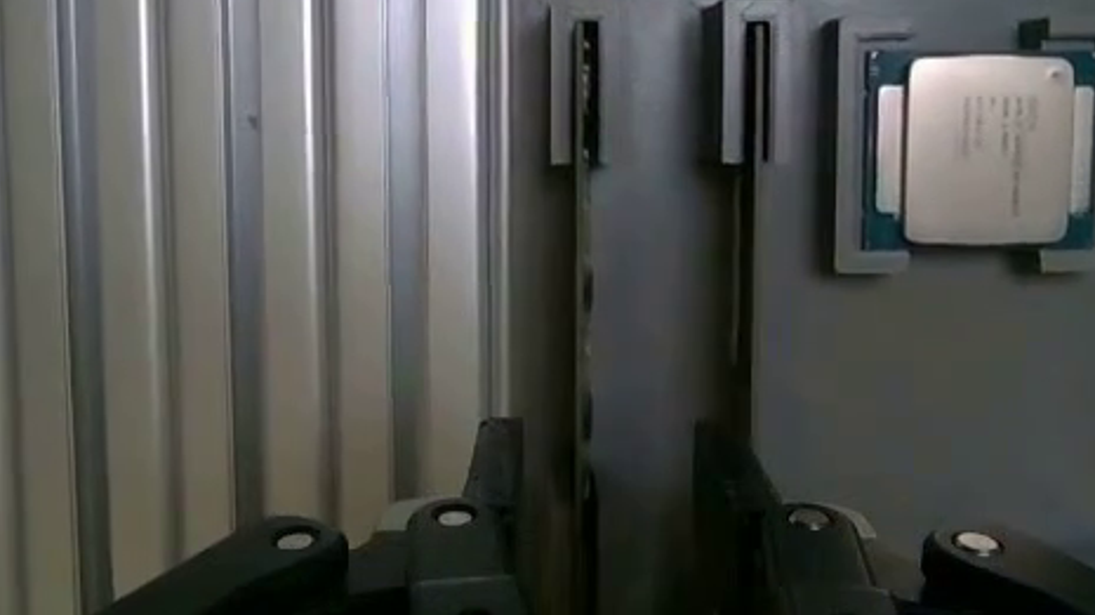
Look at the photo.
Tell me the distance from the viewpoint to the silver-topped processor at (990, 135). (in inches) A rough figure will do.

8 inches

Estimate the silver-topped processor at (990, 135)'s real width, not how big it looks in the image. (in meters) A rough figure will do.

0.04 meters

